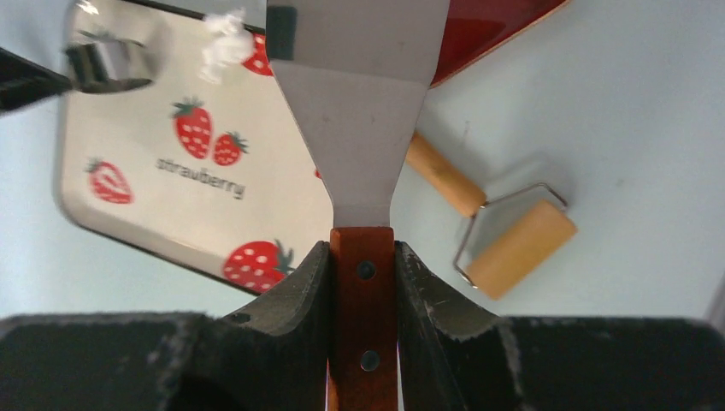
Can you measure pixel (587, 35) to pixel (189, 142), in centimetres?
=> 39.9
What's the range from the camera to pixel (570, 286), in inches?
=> 13.4
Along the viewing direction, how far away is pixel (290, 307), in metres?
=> 0.083
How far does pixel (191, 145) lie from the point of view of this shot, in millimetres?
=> 403
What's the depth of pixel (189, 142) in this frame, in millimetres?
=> 402
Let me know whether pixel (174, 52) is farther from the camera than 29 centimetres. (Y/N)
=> Y
